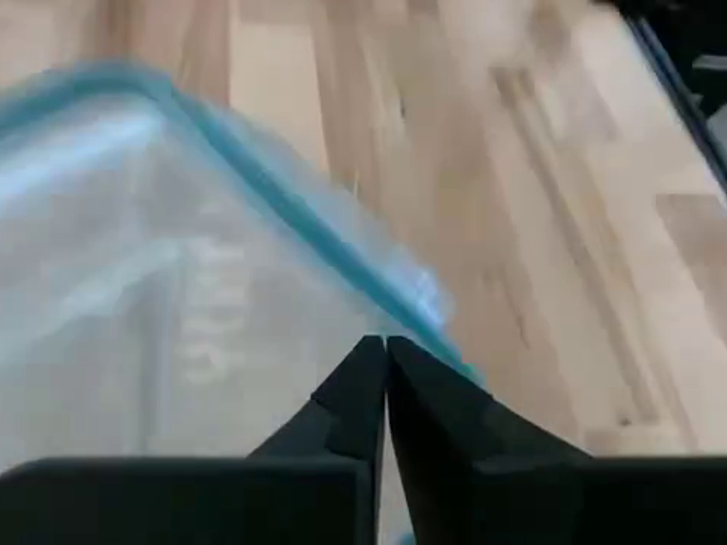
Prompt: How distant is pixel x=374, y=62 from pixel x=71, y=188? I need it in inches.
Response: Around 8 inches

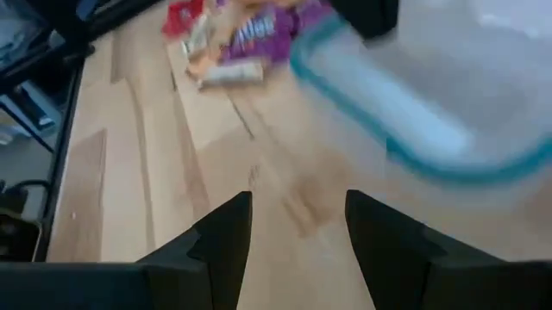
Prompt: How distant is pixel x=548, y=247 from pixel x=346, y=233? I need it in inches.
Response: Around 3 inches

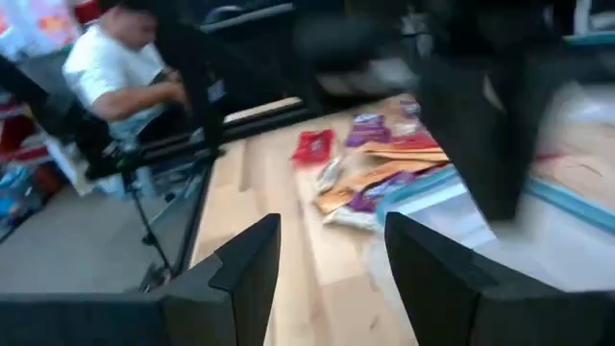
Prompt: How distant is pixel x=333, y=296 from pixel x=433, y=23? I need it in inches.
Response: Around 9 inches

